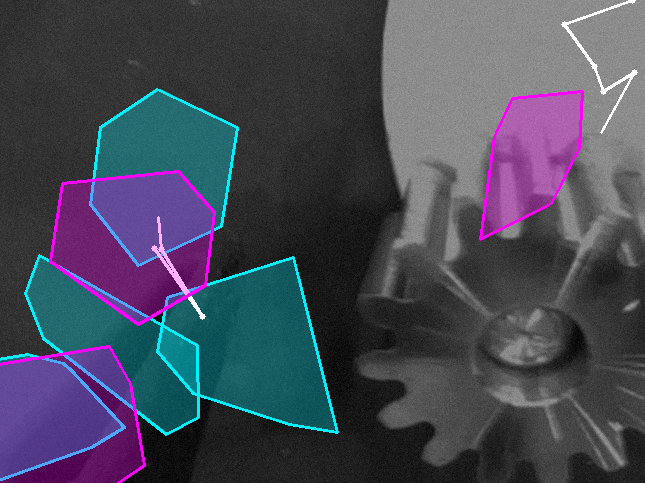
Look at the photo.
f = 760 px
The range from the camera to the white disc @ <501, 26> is 12 centimetres.
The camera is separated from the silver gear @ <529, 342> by 10 centimetres.
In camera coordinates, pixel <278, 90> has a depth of 14 centimetres.
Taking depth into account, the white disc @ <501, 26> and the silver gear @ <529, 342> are 5 centimetres apart.
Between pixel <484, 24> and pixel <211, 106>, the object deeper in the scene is pixel <211, 106>.
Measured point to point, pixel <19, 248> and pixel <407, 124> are 8 centimetres apart.
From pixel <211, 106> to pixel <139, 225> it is 3 centimetres.
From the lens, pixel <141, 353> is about 10 centimetres away.
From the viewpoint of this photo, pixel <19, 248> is 16 centimetres away.
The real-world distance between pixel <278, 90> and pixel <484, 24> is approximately 4 centimetres.
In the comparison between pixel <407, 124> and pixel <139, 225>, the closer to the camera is pixel <407, 124>.
